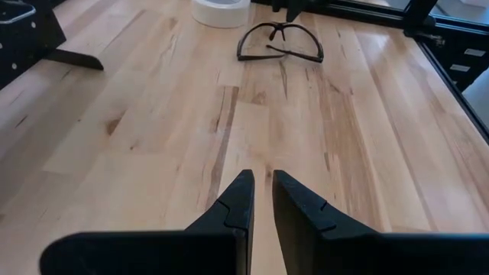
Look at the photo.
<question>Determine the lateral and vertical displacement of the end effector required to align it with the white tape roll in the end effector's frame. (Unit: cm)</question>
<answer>left by 6.1, up by 11.9</answer>
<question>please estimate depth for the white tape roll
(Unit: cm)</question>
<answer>45.4</answer>
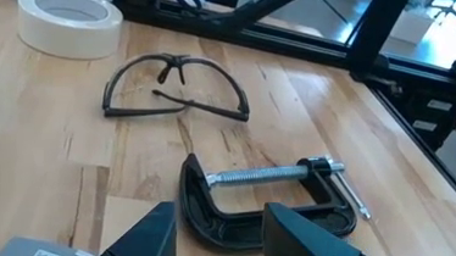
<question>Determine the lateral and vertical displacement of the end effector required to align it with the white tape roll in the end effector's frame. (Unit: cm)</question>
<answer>left by 14.3, up by 4.4</answer>
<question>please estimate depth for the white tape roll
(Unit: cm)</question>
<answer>41.9</answer>
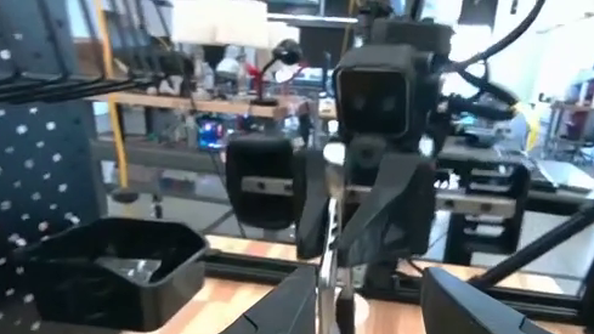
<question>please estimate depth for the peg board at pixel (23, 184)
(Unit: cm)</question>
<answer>29.2</answer>
